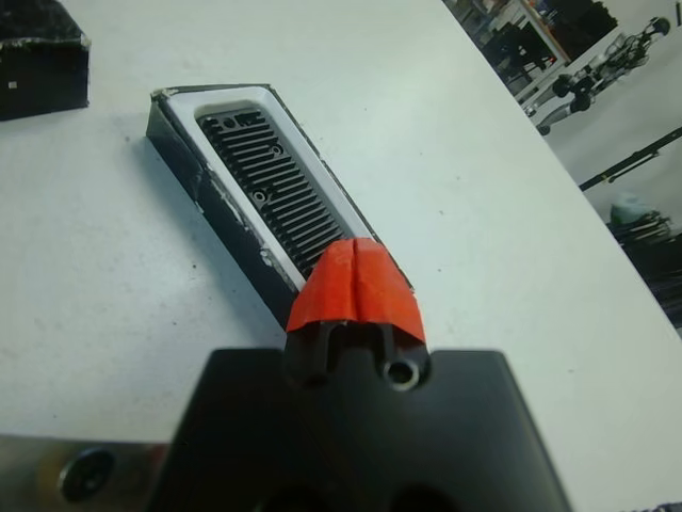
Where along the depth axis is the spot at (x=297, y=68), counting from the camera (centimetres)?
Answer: 15.8 centimetres
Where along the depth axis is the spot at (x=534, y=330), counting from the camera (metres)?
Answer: 0.181 metres
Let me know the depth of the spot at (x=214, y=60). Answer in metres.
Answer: 0.129 metres
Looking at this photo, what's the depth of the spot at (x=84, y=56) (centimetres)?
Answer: 8.7 centimetres
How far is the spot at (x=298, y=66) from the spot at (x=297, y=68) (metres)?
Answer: 0.002 metres
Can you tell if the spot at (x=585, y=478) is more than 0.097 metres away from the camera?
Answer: Yes
